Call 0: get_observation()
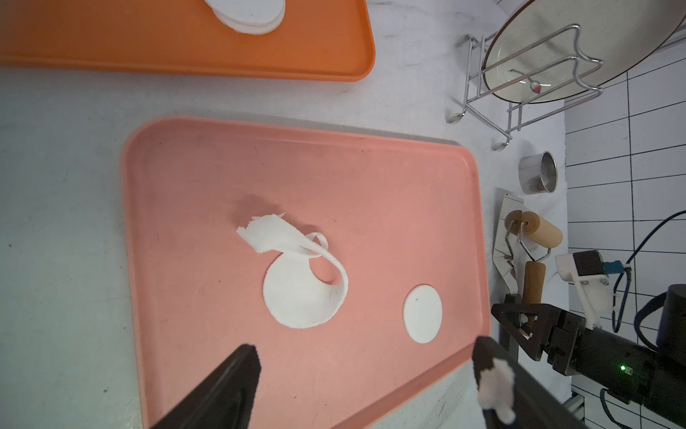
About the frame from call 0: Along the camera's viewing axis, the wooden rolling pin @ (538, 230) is 39 centimetres out.
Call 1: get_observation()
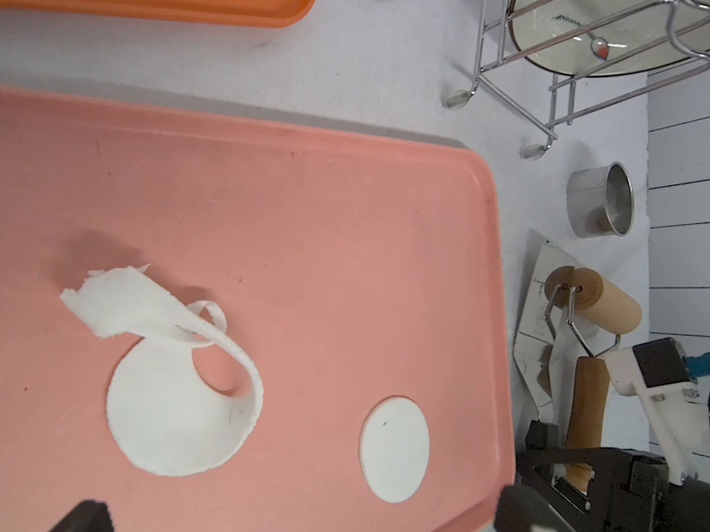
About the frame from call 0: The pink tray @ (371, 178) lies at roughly 27 centimetres from the camera.
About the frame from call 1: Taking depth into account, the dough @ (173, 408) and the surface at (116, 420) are 3 centimetres apart.
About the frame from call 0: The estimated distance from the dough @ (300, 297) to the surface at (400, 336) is 13 centimetres.
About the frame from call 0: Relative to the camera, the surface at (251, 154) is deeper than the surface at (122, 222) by 4 centimetres.
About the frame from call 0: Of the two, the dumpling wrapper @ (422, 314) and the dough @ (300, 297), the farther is the dumpling wrapper.
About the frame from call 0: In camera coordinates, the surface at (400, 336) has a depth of 28 centimetres.
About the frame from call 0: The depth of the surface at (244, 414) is 8 centimetres.
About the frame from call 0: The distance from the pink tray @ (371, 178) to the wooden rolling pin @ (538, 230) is 31 centimetres.
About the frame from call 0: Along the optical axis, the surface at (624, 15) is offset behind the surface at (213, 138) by 6 centimetres.
